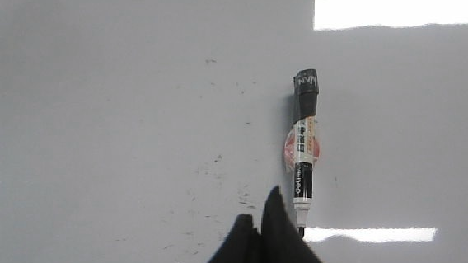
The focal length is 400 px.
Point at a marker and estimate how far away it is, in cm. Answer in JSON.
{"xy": [302, 147], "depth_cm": 32.2}
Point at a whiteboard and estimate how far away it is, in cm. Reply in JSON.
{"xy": [124, 94], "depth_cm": 36.1}
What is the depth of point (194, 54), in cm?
37.1
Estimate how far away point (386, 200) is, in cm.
33.4
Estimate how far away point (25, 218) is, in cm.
33.3
